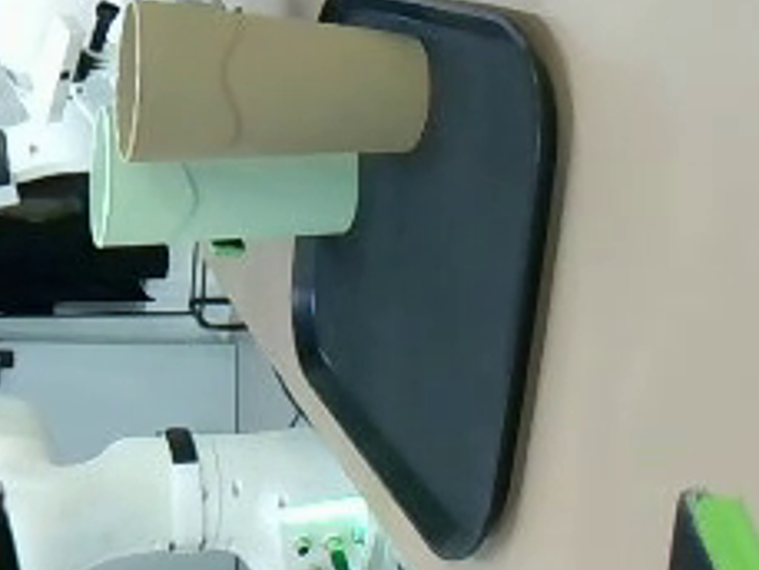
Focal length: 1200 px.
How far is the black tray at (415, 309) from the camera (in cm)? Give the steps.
Physical size ≈ 26.3 cm
Edge pixels: (394, 492), (449, 1)
Size in the image = sqrt((449 - 394)^2 + (492 - 1)^2) = 494 px
Distance from the camera = focal length * physical size / size in the image = 1200 * 26.3 / 494 = 63.9 cm
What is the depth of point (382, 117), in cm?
62.3
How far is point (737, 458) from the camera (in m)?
0.372
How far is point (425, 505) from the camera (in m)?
0.600
